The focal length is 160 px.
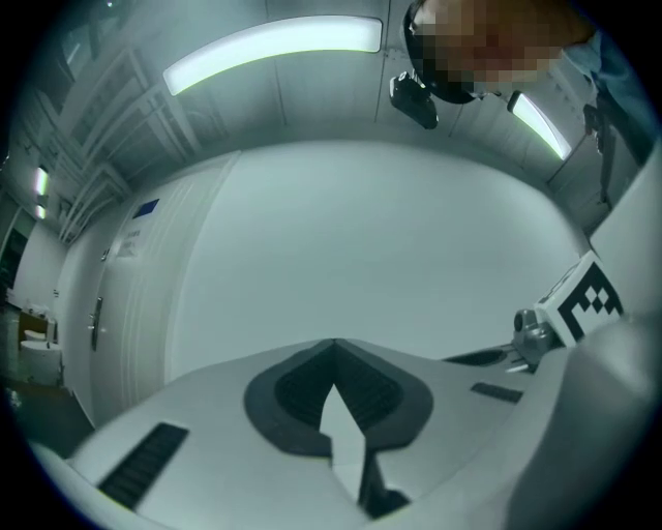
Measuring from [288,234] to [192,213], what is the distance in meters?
0.470

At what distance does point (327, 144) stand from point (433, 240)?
0.691m

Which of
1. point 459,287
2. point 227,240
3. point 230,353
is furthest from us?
point 227,240

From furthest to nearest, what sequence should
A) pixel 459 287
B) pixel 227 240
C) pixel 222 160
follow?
pixel 222 160, pixel 227 240, pixel 459 287

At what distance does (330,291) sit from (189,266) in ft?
1.605

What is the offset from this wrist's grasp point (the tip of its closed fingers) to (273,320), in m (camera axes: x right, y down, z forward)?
(-0.160, 0.093, 0.266)

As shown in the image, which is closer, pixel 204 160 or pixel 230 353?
pixel 230 353

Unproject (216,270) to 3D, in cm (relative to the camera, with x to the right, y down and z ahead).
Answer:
(-36.3, 2.2, 42.4)

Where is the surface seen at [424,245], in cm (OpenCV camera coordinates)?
(29.9, -5.9, 46.3)

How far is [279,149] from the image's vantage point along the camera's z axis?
68.1cm

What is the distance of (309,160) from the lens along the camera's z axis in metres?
0.630

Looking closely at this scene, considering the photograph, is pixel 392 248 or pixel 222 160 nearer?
pixel 392 248

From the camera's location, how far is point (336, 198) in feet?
1.752

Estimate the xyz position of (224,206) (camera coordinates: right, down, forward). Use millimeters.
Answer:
(-424, -226, 524)

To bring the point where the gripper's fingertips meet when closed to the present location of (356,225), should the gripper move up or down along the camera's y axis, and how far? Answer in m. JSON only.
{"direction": "up", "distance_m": 0.177}

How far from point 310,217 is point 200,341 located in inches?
20.11

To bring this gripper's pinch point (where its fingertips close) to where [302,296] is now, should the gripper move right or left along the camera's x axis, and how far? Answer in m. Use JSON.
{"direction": "left", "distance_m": 0.087}

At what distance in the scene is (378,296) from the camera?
1.317 ft

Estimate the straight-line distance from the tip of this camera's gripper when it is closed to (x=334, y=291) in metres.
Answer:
0.298

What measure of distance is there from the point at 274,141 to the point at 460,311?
45.37 inches

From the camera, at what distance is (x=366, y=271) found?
16.85 inches

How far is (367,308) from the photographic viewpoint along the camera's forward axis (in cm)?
39.0

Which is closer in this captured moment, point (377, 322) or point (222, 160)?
point (377, 322)

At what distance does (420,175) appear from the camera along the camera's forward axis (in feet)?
1.995

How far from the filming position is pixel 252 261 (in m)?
0.437

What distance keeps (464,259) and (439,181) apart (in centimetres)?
40.3

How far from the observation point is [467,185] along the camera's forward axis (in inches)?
24.00
